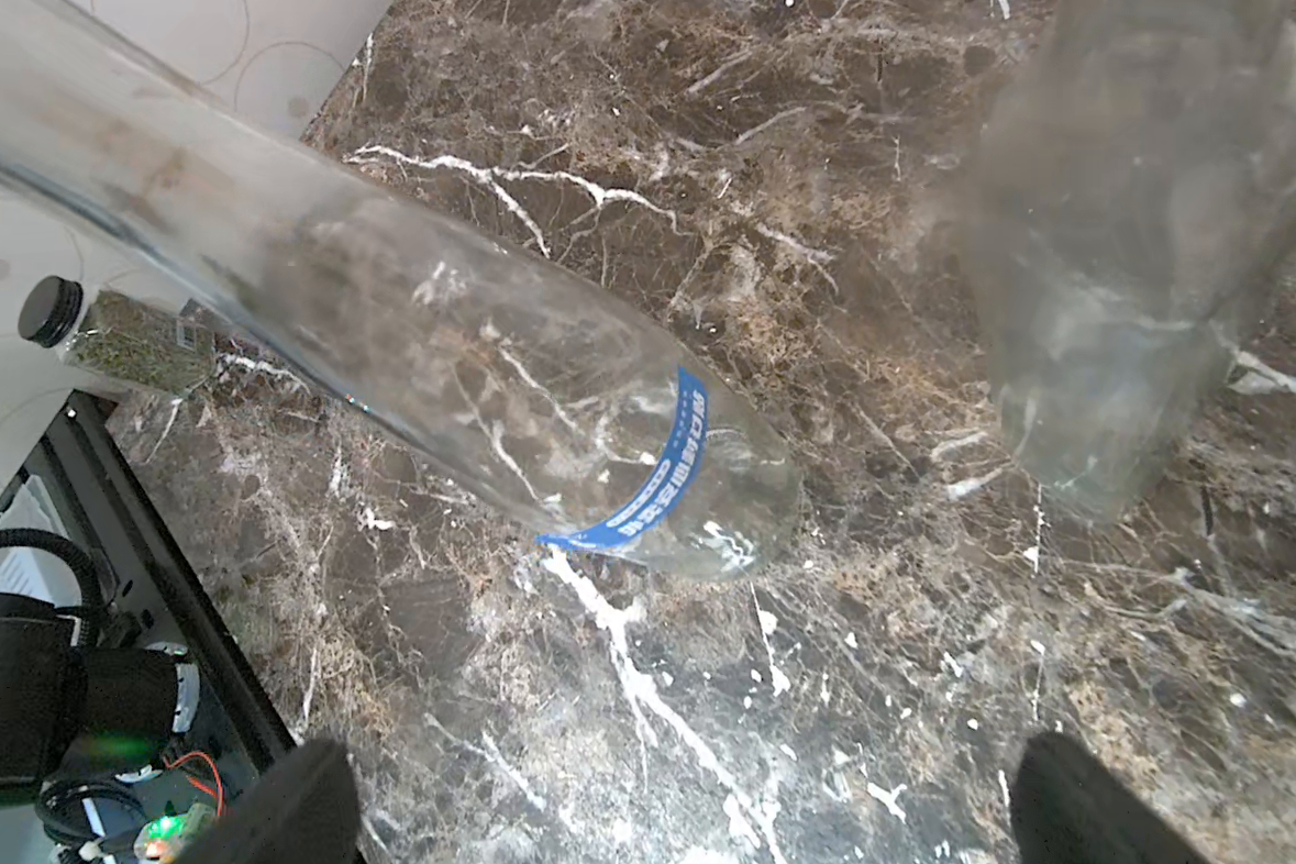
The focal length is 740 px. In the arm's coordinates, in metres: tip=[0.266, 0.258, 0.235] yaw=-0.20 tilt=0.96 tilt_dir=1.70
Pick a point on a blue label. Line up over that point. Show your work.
Blue label: at (661, 482)
Going straight down, the gripper lands at: (932, 739)
Gap right in the image ~ -0.046 m
Gap up in the image ~ 0.061 m
Image right, in the arm's axes = (cos(yaw), sin(yaw)) = (cos(-0.20), sin(-0.20)) = (0.980, -0.199)
Image up, in the arm's axes = (-sin(yaw), cos(yaw)) = (0.199, 0.980)
Move = gap right * image right + gap up * image up = -0.046 * (0.980, -0.199) + 0.061 * (0.199, 0.980) = (-0.033, 0.069) m
Goal = tip + move = (0.266, 0.258) + (-0.033, 0.069) = (0.233, 0.327) m
Length of the move = sqrt((-0.033)**2 + 0.069**2) = 0.076 m
Lined up to begin with (within 0.02 m)? 0.076 >= 0.02, so no
